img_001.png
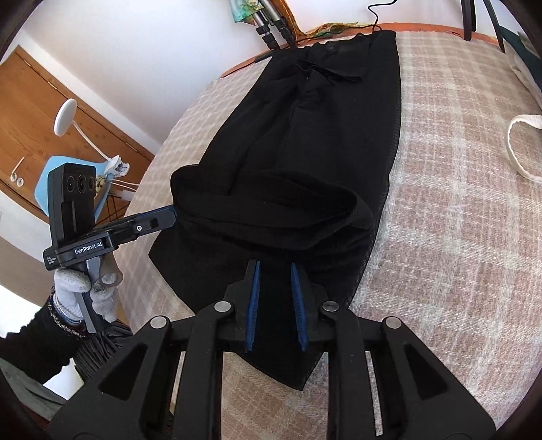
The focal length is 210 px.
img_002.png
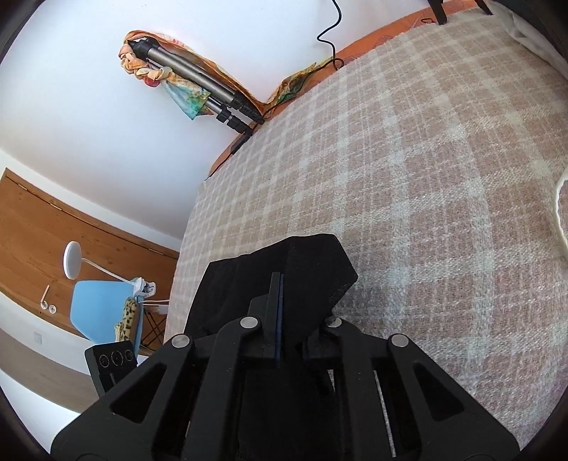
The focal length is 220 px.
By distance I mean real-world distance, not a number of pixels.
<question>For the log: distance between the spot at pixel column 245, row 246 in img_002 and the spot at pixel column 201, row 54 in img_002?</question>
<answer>Roughly 36 centimetres</answer>
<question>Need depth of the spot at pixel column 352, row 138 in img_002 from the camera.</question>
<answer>Roughly 17 centimetres</answer>
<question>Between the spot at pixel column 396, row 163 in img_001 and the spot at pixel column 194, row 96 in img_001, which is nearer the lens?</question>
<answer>The spot at pixel column 396, row 163 in img_001</answer>
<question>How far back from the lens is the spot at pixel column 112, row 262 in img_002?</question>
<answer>Roughly 119 centimetres</answer>
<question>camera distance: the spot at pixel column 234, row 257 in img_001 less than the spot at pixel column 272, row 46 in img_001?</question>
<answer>Yep</answer>
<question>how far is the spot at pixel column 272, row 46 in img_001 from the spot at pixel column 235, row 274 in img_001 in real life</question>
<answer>Roughly 48 centimetres</answer>
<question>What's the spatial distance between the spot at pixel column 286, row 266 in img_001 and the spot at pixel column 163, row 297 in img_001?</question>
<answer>Roughly 16 centimetres</answer>
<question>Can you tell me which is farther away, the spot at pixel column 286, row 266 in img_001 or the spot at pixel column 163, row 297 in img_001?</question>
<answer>The spot at pixel column 163, row 297 in img_001</answer>
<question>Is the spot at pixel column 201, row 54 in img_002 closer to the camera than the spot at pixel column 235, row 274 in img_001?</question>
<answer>Nope</answer>
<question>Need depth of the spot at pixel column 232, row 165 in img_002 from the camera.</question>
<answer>Roughly 41 centimetres</answer>
